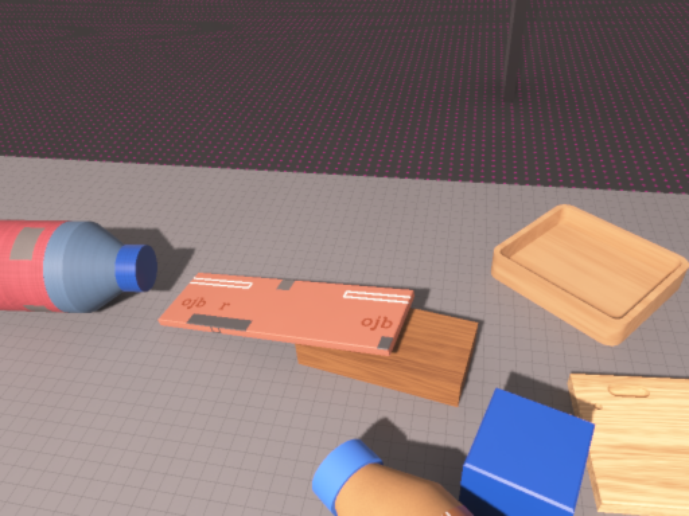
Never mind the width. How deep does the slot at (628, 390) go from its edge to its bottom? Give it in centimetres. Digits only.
0.5

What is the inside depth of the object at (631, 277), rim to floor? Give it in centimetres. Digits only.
1.4

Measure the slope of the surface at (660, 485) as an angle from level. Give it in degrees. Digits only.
0

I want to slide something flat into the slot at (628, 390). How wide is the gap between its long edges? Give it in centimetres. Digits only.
0.8

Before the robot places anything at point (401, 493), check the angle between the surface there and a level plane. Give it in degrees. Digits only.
25

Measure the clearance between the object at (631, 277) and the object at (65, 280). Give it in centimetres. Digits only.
22.0

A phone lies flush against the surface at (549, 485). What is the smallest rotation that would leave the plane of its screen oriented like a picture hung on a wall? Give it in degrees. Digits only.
90

